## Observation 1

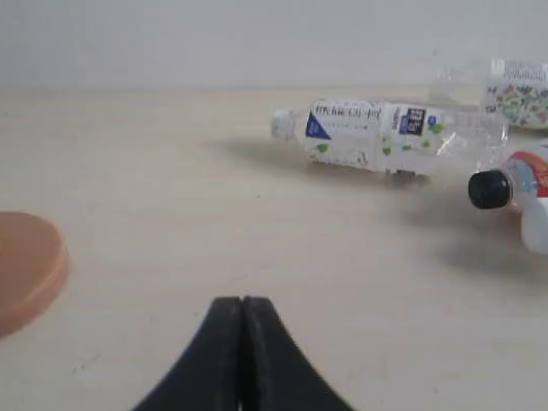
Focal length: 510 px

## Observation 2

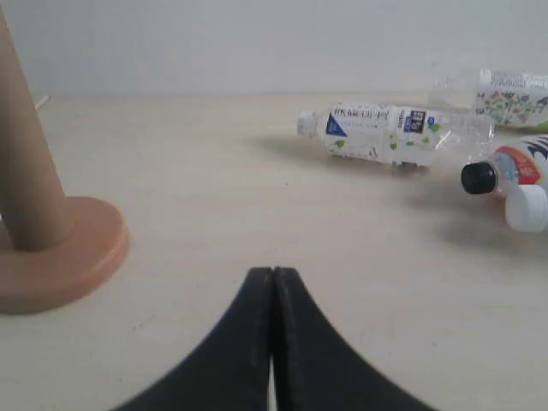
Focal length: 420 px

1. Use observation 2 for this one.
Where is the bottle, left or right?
right
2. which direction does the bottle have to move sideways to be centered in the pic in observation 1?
left
